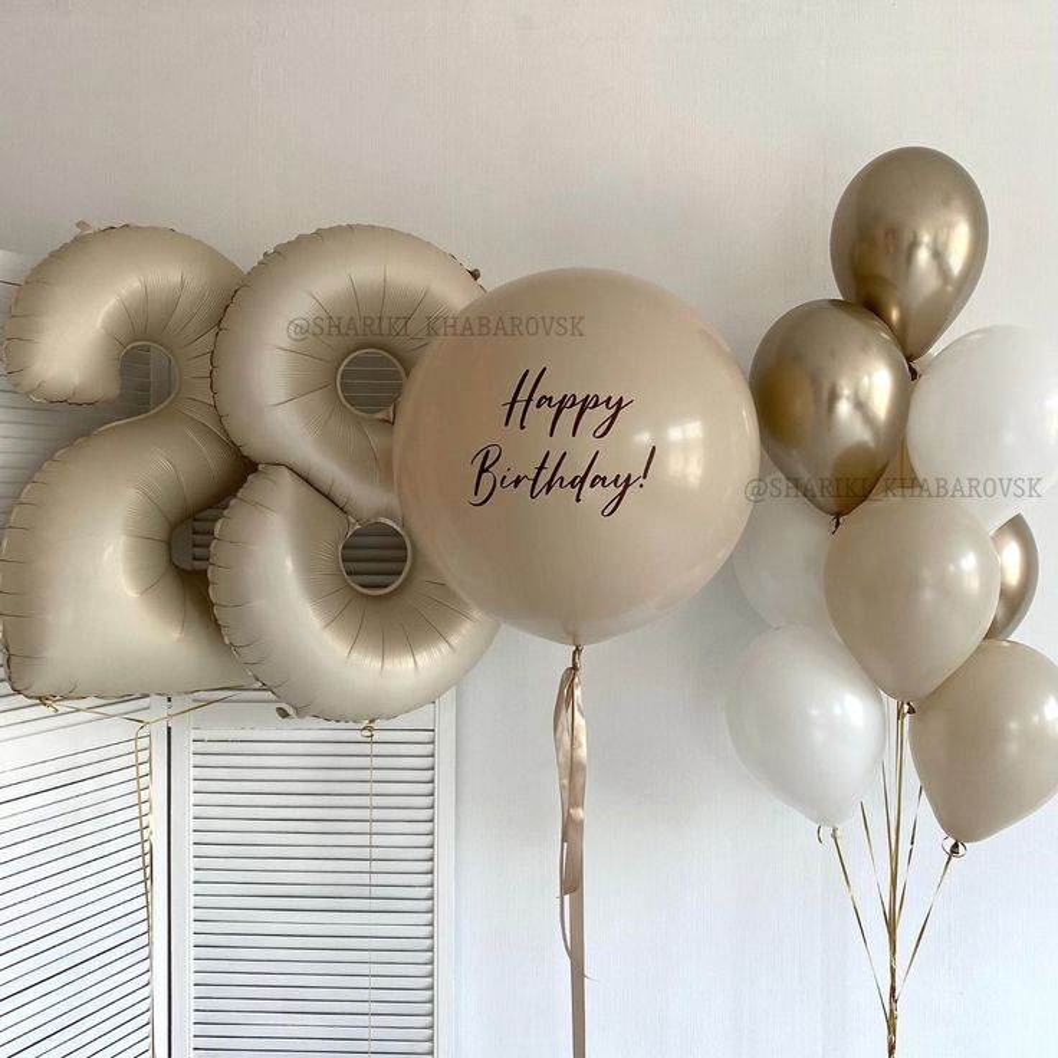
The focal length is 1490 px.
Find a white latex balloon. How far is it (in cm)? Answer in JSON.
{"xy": [807, 722], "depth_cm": 255.5}
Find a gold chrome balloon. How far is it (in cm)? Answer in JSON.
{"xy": [910, 243], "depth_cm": 255.5}
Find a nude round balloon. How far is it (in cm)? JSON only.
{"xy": [575, 453], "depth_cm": 223.5}
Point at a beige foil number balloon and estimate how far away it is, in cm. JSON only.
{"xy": [331, 476], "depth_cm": 264.6}
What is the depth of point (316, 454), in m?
2.632
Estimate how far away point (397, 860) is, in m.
2.991
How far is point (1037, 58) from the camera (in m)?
2.930
